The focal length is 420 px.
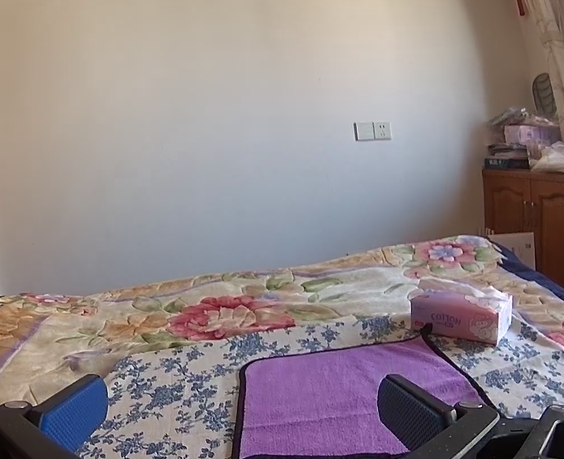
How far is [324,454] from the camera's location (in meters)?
0.36

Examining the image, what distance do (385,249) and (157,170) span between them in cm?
109.4

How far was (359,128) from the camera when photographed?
6.206ft

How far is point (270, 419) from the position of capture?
1.437 feet

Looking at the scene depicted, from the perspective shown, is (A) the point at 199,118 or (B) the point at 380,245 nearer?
(A) the point at 199,118

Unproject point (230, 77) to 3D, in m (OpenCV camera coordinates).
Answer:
(-0.216, -0.685, 1.790)

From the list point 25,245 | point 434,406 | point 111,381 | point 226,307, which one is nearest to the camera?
point 434,406

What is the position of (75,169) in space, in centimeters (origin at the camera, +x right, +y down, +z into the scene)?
(-93.5, -29.7, 175.4)

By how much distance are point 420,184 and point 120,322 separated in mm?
1546

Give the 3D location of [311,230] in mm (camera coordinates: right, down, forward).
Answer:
(133, 4, 1921)

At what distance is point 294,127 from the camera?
6.094 feet

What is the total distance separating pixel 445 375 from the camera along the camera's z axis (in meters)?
0.49

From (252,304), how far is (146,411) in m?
0.49

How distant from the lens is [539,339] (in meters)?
0.55

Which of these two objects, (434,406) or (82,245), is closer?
(434,406)

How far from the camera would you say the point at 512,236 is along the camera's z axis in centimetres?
168.7

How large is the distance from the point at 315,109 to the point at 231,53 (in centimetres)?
45.1

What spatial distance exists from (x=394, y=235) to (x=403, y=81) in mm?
749

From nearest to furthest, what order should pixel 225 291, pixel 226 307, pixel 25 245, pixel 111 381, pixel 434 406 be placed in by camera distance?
pixel 434 406, pixel 111 381, pixel 226 307, pixel 225 291, pixel 25 245

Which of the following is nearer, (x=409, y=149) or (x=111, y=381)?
(x=111, y=381)

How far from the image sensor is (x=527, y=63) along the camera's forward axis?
6.345ft

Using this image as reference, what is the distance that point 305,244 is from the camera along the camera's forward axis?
1926 millimetres

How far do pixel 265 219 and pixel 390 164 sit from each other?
25.32 inches
